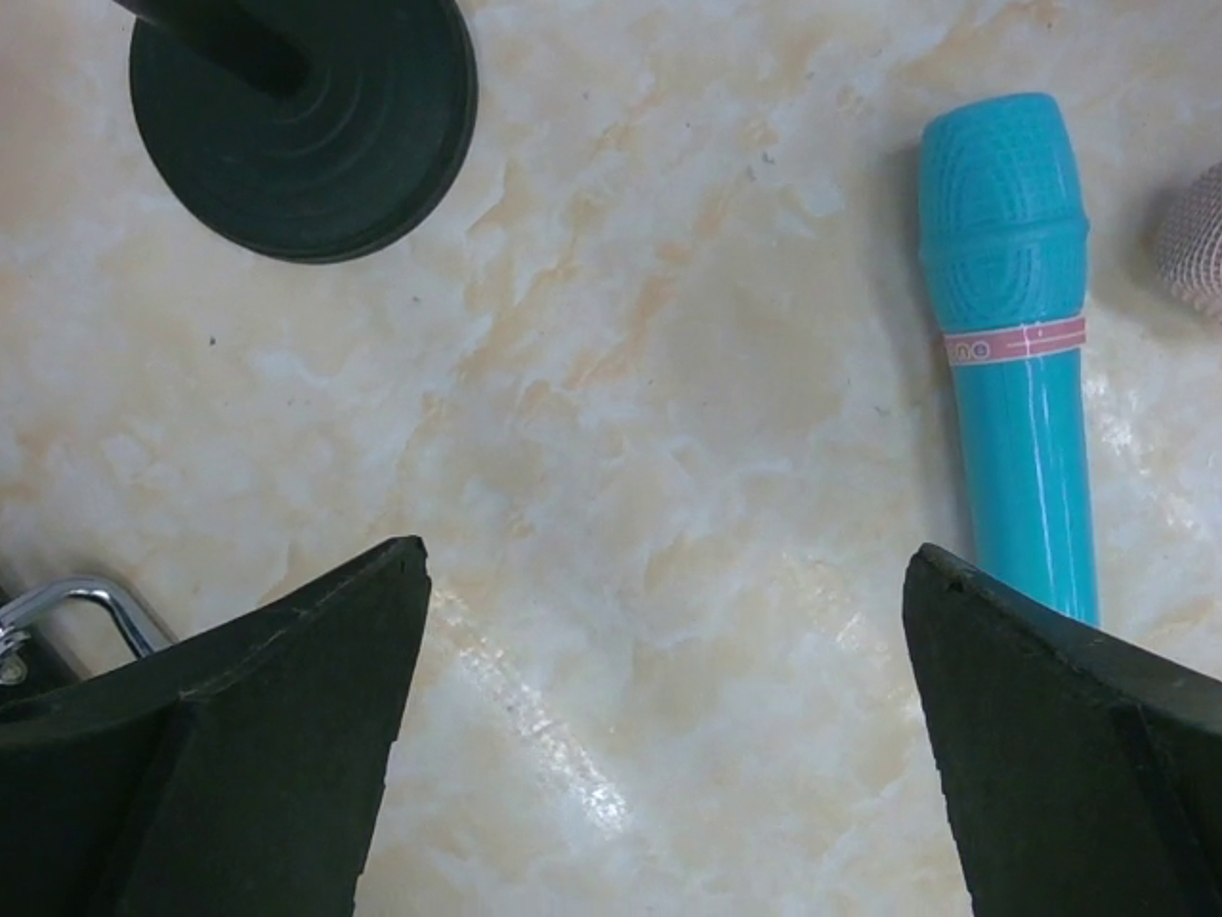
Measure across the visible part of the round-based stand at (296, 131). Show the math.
Real span ≈ 10.6 cm
Endpoints: (140, 131), (472, 131)
Span in the image = 472 − 140 = 332 px
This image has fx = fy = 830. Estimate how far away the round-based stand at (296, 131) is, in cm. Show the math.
Distance = focal length × real span / span in the image = 830 × 10.6 / 332 = 26.5 cm
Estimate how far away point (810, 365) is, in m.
0.268
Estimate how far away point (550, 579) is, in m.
0.281
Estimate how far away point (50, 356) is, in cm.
28.4
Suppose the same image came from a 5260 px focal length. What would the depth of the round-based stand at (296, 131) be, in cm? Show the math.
Distance = focal length × real span / span in the image = 5260 × 10.6 / 332 = 167.9 cm
